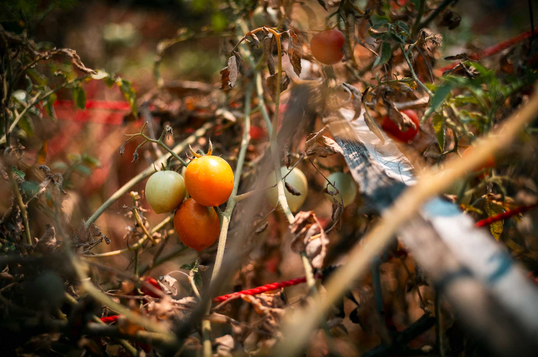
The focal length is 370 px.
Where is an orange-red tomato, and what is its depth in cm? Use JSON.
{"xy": [196, 224], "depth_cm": 34.5}
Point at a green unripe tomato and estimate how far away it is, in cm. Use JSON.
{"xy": [292, 181], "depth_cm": 40.4}
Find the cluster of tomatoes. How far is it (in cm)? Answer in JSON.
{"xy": [200, 202], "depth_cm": 33.4}
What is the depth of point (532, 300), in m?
0.205
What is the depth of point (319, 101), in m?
0.444
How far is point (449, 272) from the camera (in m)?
0.224
